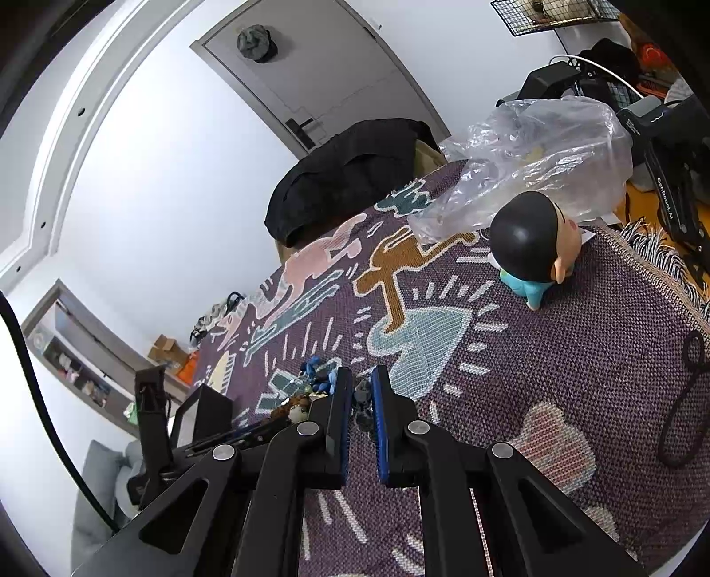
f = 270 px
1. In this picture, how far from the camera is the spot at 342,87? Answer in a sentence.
Its depth is about 48.2 inches.
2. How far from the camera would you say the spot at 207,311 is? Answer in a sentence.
I'd say 81.8 inches.
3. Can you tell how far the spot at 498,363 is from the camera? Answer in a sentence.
It's roughly 7.1 inches from the lens.
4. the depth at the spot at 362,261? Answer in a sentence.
Its depth is about 16.3 inches.
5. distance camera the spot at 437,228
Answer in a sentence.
It's 10.8 inches away.
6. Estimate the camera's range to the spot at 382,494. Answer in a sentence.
That's 6.5 inches.
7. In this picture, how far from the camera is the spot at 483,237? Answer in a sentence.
The spot at 483,237 sits about 11.0 inches away.
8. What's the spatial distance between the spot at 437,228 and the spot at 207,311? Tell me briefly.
About 89.5 inches apart.
